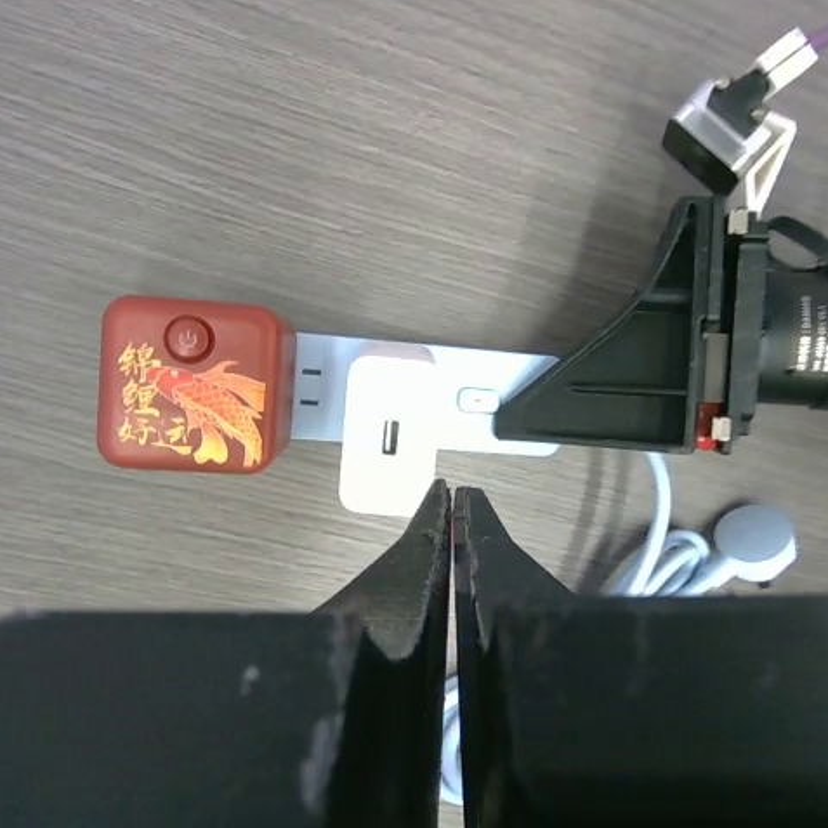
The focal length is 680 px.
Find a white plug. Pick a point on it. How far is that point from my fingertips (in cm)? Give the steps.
Where the fingertips would meet: at (456, 498), depth ≈ 14.9 cm
White plug: at (391, 433), depth ≈ 22.7 cm
Forward = object depth − fingertip depth = 22.7 − 14.9 = 7.8 cm
Right of the fingertips ≈ -2.3 cm
Down from the fingertips ≈ -1.2 cm
Straight-line distance = √(forward² + right² + down²) = √(7.8² + (-2.3)² + (-1.2)²) = 8.2 cm
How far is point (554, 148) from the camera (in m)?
0.333
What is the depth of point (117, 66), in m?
0.293
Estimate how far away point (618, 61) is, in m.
0.338
